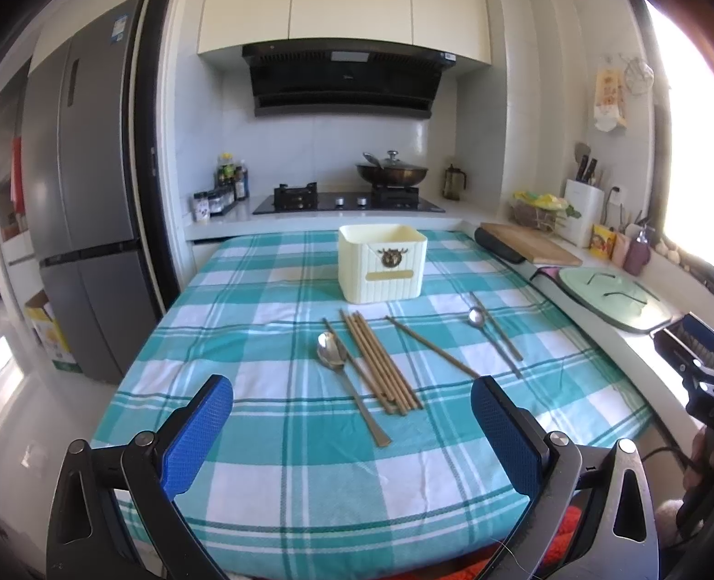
How much distance separates the camera from pixel (x=453, y=170)? Tell me briefly. -> It's about 52.3 inches away.
Nearer to camera: pixel (x=209, y=490), or pixel (x=254, y=170)? Tell me briefly. -> It's pixel (x=209, y=490).
How far away does pixel (x=520, y=193) sit from the point where this was shot? Tell me briefly. -> Maybe 40.0 inches.
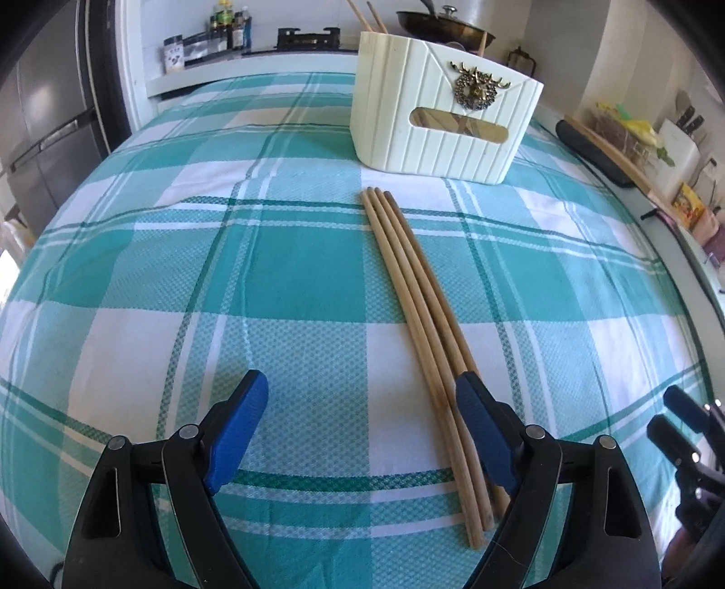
How much distance separates the camera from pixel (x=279, y=194)? Tell me briefly. -> It's about 7.7 inches away.
Nearer to camera: pixel (x=311, y=182), or pixel (x=548, y=194)? Tell me briefly. -> It's pixel (x=311, y=182).
How far away does pixel (x=424, y=91) sit from the point where this was shot? Tell me briefly. -> Maybe 6.5 inches.
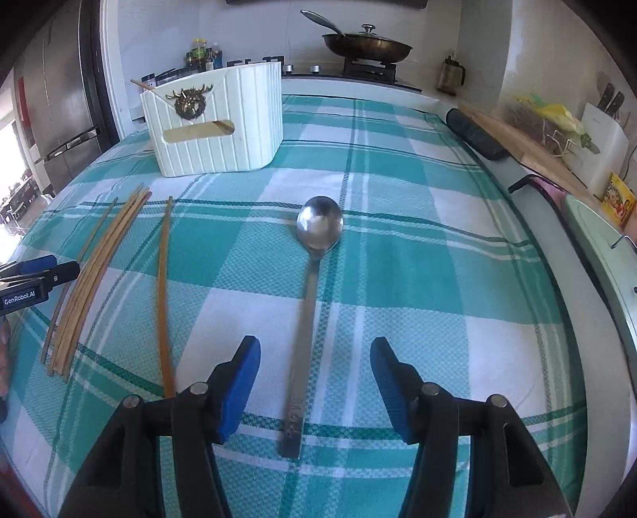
How much distance separates the camera from pixel (x=297, y=324)? Tell me briefly. -> It's about 5.7 inches away.
Nearer to camera: pixel (x=196, y=238), or pixel (x=344, y=169)? Tell me briefly. -> It's pixel (x=196, y=238).
How far away does pixel (x=185, y=352) sit from the point where this was shot? Tell me briefly. -> Maybe 5.1 inches.
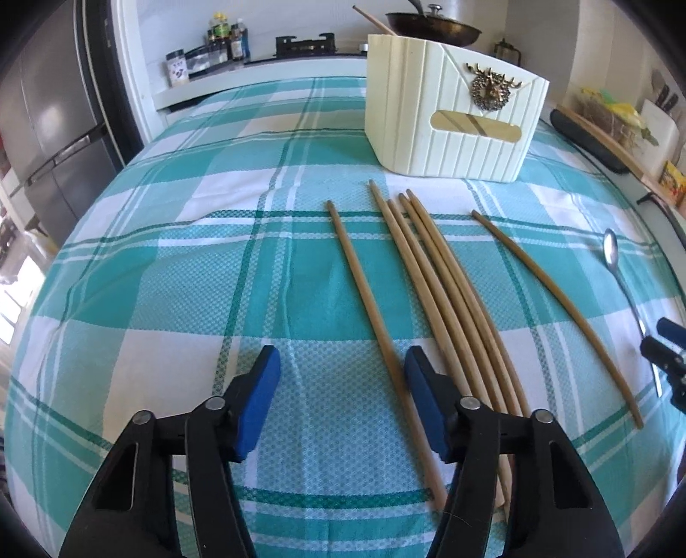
How much distance separates the camera from pixel (x=282, y=76)? Tell me briefly. -> It's about 18.7 inches away.
Nearer to camera: pixel (x=443, y=401), or pixel (x=462, y=357)? Tell me briefly. -> It's pixel (x=443, y=401).
How far away does pixel (x=485, y=170) sit from the point where this was shot? Tell me briefly. -> Maybe 8.3 inches.
